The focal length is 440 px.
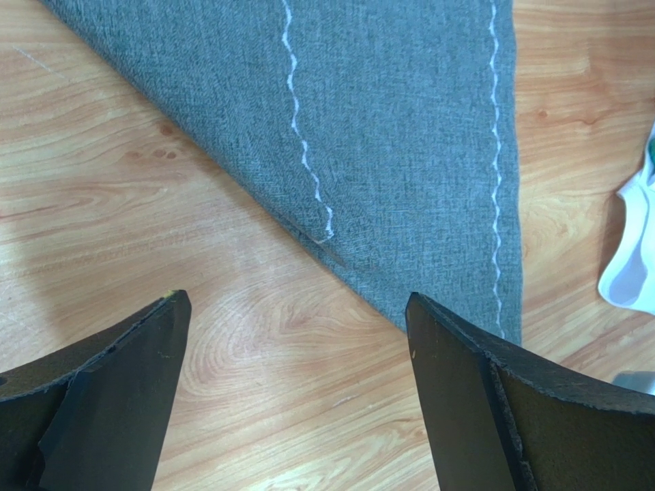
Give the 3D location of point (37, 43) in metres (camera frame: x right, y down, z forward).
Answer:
(-0.118, -0.083, 0.172)

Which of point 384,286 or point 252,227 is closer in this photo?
point 252,227

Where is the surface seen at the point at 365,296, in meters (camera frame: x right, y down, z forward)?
(0.021, 0.029, 0.252)

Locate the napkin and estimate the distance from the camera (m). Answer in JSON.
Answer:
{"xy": [390, 134], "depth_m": 0.264}

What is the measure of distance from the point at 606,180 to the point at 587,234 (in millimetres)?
52

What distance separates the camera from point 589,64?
36.8 cm

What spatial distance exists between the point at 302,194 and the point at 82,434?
16.9 cm

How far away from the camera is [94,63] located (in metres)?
0.183

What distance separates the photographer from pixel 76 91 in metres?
0.180

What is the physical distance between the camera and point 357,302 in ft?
0.847

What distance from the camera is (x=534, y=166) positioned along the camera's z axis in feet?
1.103

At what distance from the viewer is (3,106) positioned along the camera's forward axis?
0.167 meters

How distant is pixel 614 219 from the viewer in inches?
15.50

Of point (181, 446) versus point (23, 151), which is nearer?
point (23, 151)

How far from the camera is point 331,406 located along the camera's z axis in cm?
25.1

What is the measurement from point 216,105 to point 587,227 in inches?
12.43

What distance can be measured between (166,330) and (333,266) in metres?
0.131
